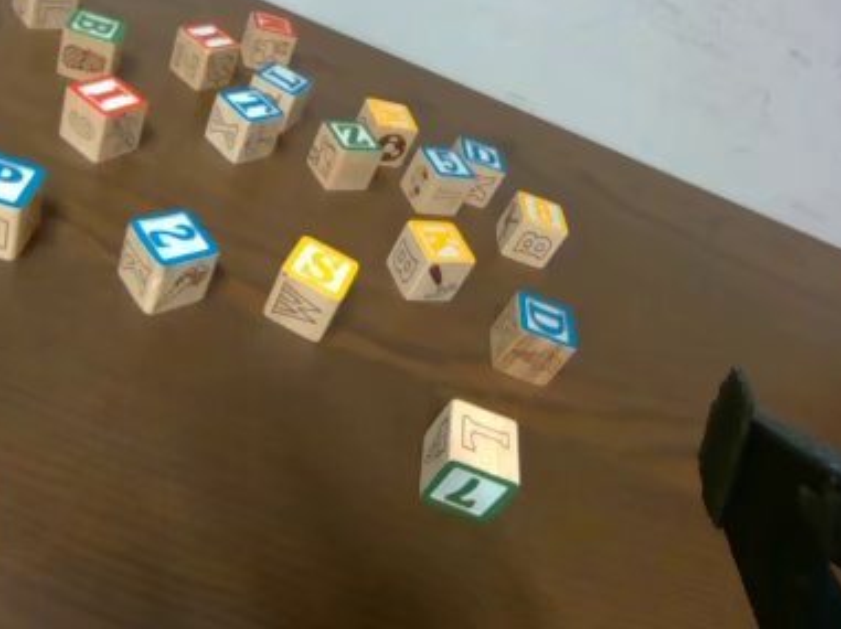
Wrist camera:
> If the yellow-faced cube seen at column 318, row 272 drifted to the left in the image, would it gain clearance from the pale-sided cube seen at column 171, row 246?
no
> After a vertical flip of this frame, where would the pale-sided cube seen at column 171, row 246 appear: left or right?
left
